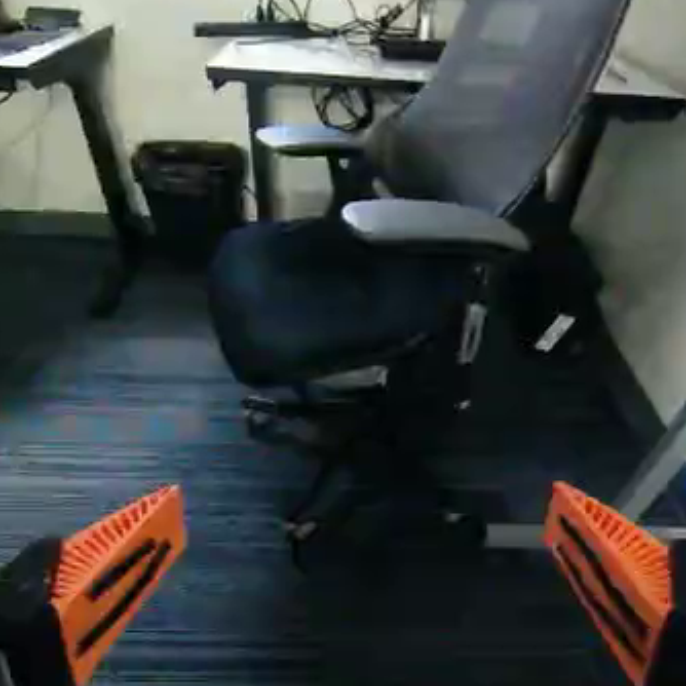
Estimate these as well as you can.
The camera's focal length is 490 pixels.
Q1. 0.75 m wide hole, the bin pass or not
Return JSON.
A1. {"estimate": true}

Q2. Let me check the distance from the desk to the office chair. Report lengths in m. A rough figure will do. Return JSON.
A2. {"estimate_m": 0.7}

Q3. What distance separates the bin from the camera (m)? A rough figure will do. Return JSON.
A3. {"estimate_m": 1.7}

